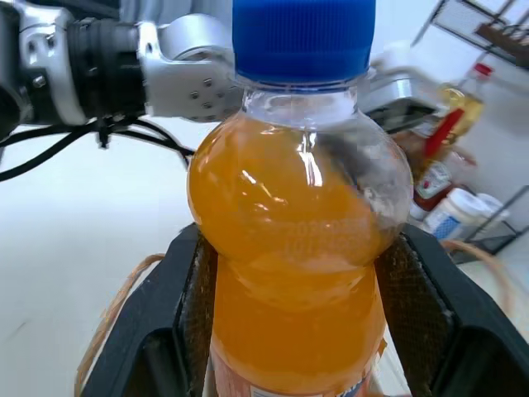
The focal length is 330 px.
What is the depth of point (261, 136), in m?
0.07
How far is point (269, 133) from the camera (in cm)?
7.3
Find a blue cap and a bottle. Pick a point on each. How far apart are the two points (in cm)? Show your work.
Blue cap: pixel (302, 41), depth ~ 6.0 cm
Bottle: pixel (300, 184), depth ~ 7.0 cm
Offset in the image plane ~ 2.6 cm
Depth offset = 7.0 - 6.0 = 1.0 cm
Straight-line distance = sqrt(offset in the image plane**2 + depth offset**2) = sqrt(2.6**2 + 1.0**2) = 2.8 cm
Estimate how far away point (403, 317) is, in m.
0.08
